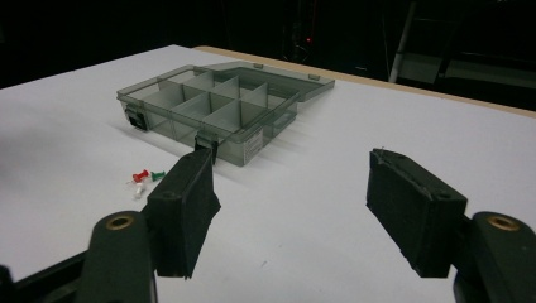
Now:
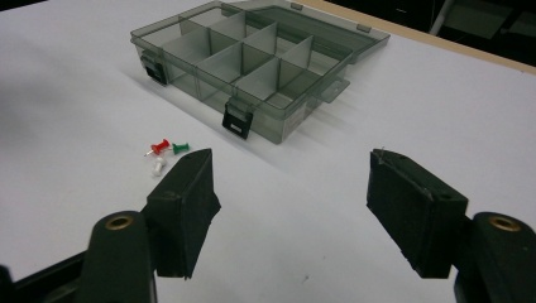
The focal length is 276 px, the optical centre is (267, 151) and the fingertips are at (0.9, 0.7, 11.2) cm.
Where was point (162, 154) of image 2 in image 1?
[142, 181]
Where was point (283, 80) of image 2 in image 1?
[246, 119]
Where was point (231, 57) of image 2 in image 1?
[201, 104]
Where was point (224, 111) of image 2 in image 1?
[194, 144]
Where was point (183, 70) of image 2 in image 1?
[161, 115]
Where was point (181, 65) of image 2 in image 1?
[159, 111]
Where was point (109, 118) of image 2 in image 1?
[96, 158]
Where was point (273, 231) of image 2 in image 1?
[237, 231]
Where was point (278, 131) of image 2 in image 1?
[241, 156]
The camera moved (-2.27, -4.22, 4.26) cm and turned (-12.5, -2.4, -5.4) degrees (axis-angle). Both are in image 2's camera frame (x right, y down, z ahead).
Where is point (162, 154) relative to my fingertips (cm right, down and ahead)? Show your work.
In image 1: (142, 181)
Lens distortion: small
Without the rotation = (142, 181) rotated by (12.5, 2.4, 5.4) degrees = (156, 109)
Parallax in y = 109 - 154 = -45 px
Pixels from centre = 109 - 151 = -42 px
Depth = (focal length * move down - pixels from centre * move ahead) / parallax = (276 * (-4.22) - (-42) * 4.26) / (-45) = (-1164.72 - (-178.92)) / (-45) = -985.8 / (-45) = 21.9 cm
Right of the camera = (x - centre x) * depth / focal length = (162 - 267) * 21.9 / 276 = -8.3 cm
Down from the camera = (y - centre y) * depth / focal length = (154 - 151) * 21.9 / 276 = 0.2 cm
Offset = (right, down, depth) - fingertips = (-8.3, 0.2, 21.9) - (0.9, 0.7, 11.2) = (-9.2, -0.5, 10.7) cm
Between the fingers? no
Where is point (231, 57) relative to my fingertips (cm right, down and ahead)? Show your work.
In image 1: (201, 104)
Lens distortion: small
Without the rotation = (201, 104) rotated by (12.5, 2.4, 5.4) degrees = (217, 33)
Parallax in y = 33 - 57 = -24 px
Pixels from centre = 33 - 151 = -118 px
Depth = (focal length * move down - pixels from centre * move ahead) / parallax = (276 * (-4.22) - (-118) * 4.26) / (-24) = (-1164.72 - (-502.68)) / (-24) = -662.04 / (-24) = 27.6 cm
Right of the camera = (x - centre x) * depth / focal length = (231 - 267) * 27.6 / 276 = -3.6 cm
Down from the camera = (y - centre y) * depth / focal length = (57 - 151) * 27.6 / 276 = -9.4 cm
Offset = (right, down, depth) - fingertips = (-3.6, -9.4, 27.6) - (0.9, 0.7, 11.2) = (-4.5, -10.1, 16.4) cm
Between the fingers? no
